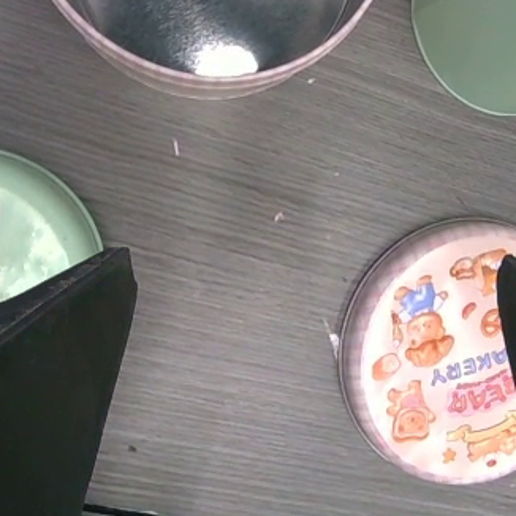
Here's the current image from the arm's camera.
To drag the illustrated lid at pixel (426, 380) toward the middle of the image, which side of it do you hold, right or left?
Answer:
Left
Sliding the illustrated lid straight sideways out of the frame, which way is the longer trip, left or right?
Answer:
Left
